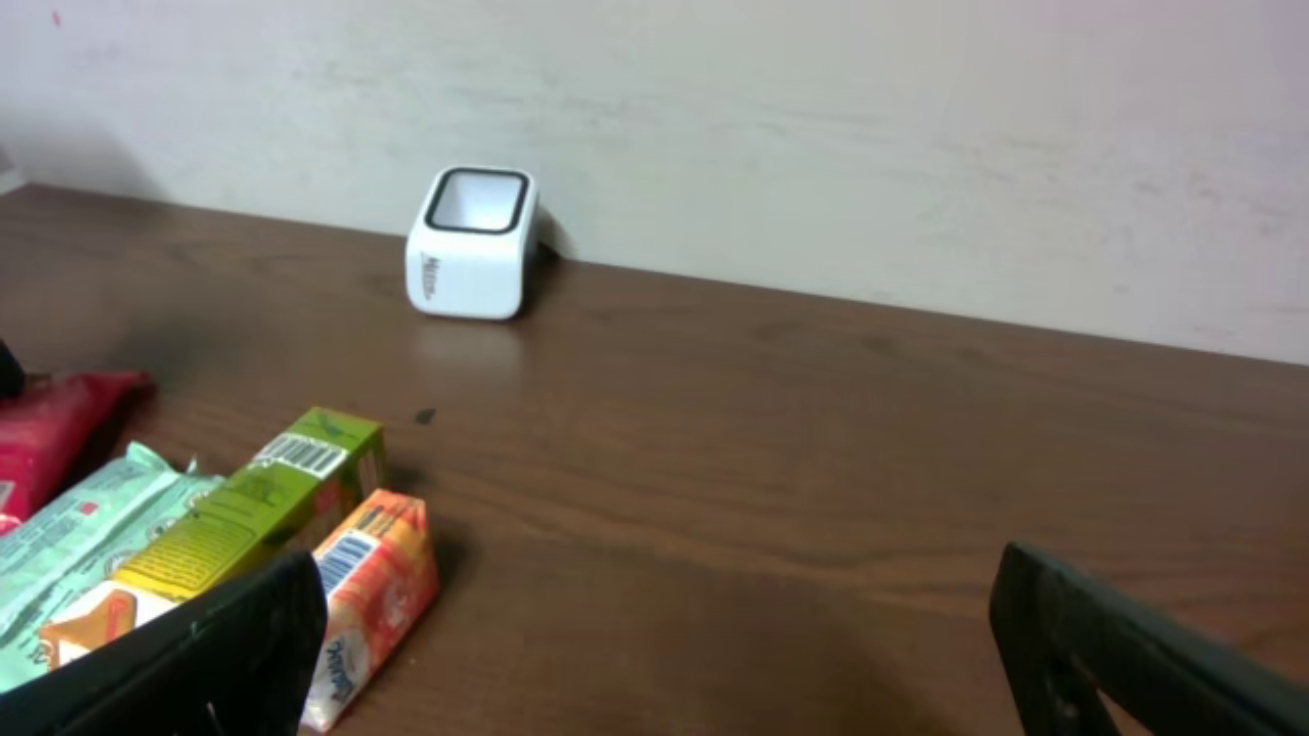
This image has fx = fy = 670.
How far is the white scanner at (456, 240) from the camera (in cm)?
49.2
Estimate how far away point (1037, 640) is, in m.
0.086
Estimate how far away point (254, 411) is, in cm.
39.1
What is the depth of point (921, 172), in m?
0.534
